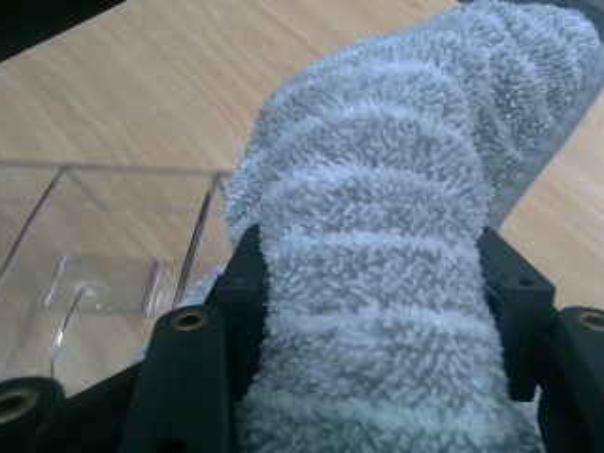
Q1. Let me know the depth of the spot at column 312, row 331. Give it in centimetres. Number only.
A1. 6.9

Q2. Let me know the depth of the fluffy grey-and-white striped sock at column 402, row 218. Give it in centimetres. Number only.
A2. 7.5

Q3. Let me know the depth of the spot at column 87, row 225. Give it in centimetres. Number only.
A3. 34.3

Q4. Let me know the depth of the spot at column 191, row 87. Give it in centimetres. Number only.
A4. 40.4

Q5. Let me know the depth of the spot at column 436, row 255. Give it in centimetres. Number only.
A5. 7.2

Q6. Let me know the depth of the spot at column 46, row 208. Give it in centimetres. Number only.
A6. 35.5

